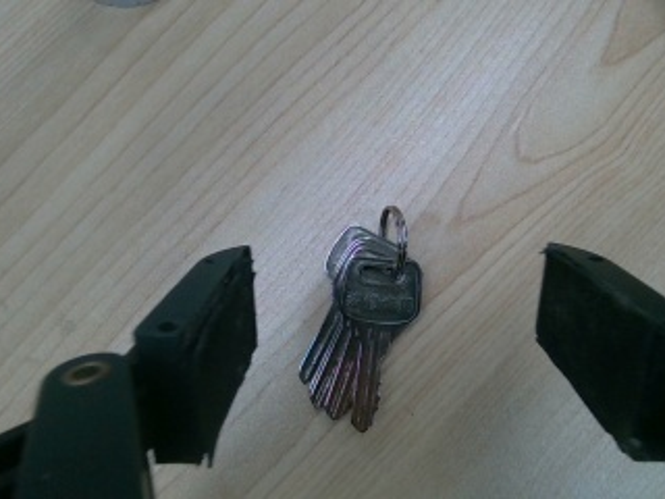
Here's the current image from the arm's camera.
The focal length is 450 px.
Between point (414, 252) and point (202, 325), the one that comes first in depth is point (202, 325).
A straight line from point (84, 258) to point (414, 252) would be 112 millimeters long.
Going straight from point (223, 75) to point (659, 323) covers 146 millimeters.
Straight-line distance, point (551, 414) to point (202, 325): 111 millimeters.
